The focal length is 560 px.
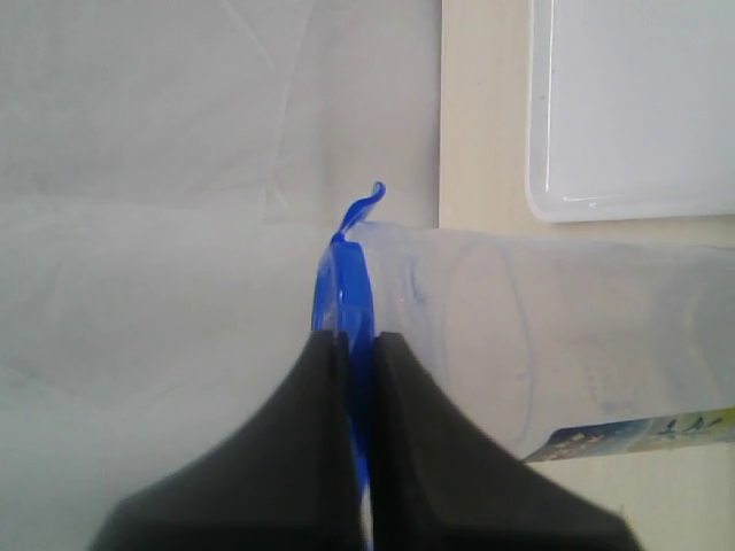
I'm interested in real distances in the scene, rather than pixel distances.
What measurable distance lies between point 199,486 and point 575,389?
0.400 feet

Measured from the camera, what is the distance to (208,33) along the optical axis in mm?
571

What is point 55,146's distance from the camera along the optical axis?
541 mm

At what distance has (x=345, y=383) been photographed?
9.2cm

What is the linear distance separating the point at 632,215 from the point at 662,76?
2.74 inches

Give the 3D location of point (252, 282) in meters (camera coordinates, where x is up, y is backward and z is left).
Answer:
(-0.034, -0.577, 0.115)

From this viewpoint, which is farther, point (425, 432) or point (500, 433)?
point (500, 433)

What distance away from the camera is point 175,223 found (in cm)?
56.2

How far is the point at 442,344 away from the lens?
144 millimetres

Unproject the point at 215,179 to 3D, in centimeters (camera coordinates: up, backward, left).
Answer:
(7.1, -57.1, 15.1)

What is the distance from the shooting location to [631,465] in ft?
0.989

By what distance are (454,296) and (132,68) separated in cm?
51.3

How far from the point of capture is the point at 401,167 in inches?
23.93

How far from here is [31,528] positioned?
536mm

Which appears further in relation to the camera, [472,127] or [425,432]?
[472,127]

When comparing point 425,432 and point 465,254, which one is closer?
point 425,432

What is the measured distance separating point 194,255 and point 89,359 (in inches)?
5.46
